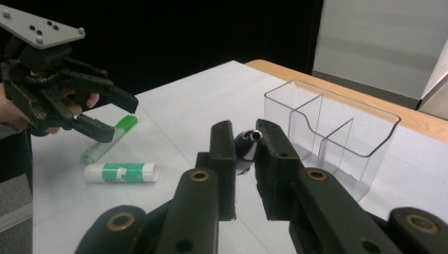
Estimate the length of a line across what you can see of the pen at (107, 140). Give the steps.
True size ≈ 12.0 cm
Edges: (82, 163), (136, 116)
Size in pixels = √((136 − 82)² + (163 − 116)²) = 72 px
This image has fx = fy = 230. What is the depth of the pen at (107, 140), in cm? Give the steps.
Depth = focal length × true size / size in pixels = 230 × 12.0 / 72 = 38.3 cm
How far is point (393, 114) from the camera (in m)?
0.219
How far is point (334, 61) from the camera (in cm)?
173.0
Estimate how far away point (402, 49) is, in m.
1.356
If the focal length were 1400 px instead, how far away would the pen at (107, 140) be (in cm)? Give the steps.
Depth = focal length × true size / size in pixels = 1400 × 12.0 / 72 = 233.3 cm
